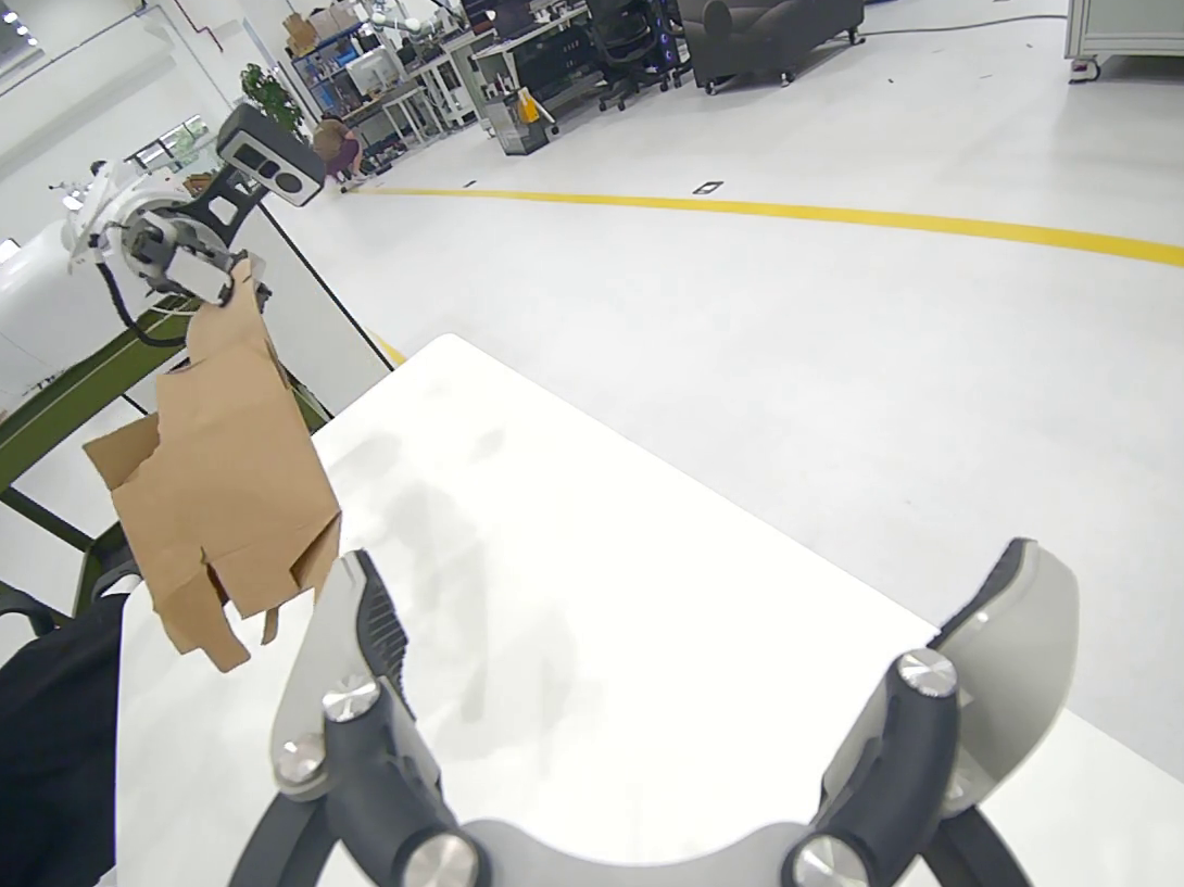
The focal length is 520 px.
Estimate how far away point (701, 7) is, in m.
2.583
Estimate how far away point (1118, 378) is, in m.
1.068
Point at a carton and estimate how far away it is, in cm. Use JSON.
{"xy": [226, 505], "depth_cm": 28.7}
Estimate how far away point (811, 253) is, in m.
1.746
